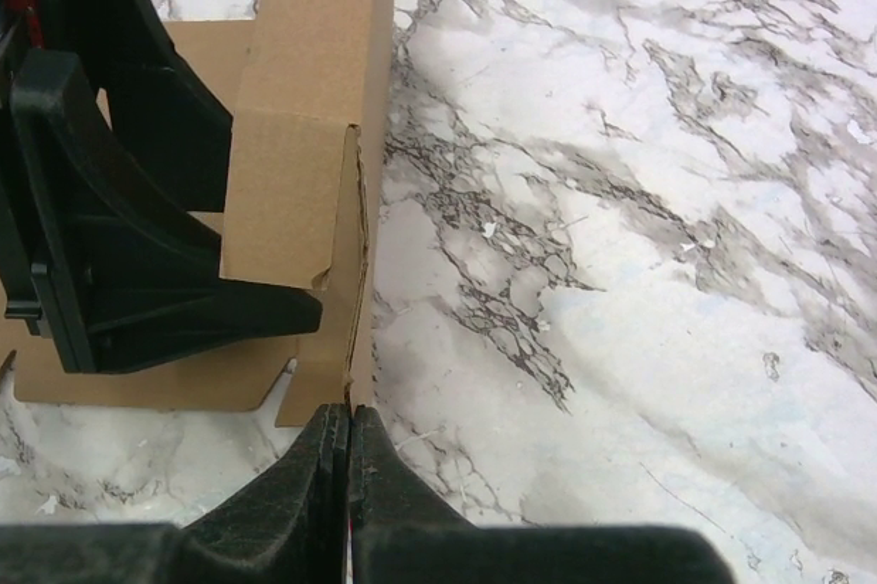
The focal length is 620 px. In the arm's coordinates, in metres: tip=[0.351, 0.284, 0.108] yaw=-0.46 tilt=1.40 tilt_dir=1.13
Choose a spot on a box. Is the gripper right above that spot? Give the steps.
Box: pixel (292, 67)
Spot straight below the gripper: (384, 516)
Offset right in the picture ≈ -0.008 m
Offset up in the picture ≈ 0.066 m
Picture right, in the arm's axes = (cos(yaw), sin(yaw)) = (cos(-0.46), sin(-0.46)) = (0.896, -0.444)
Picture up, in the arm's axes = (-sin(yaw), cos(yaw)) = (0.444, 0.896)
Move = offset right · picture right + offset up · picture up = -0.008 · (0.896, -0.444) + 0.066 · (0.444, 0.896) = (0.022, 0.063) m
Goal = tip + move = (0.351, 0.284) + (0.022, 0.063) = (0.373, 0.347) m
Distance to move = √(0.022² + 0.063²) = 0.067 m
Lined up (within 0.02 m)? 0.067 ≥ 0.02, so no
